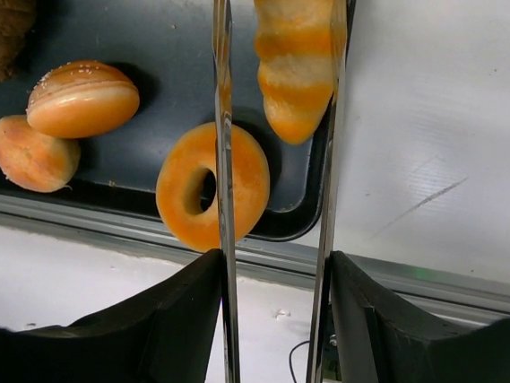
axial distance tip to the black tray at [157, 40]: 0.176 m
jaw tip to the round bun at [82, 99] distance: 0.182 m
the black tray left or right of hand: left
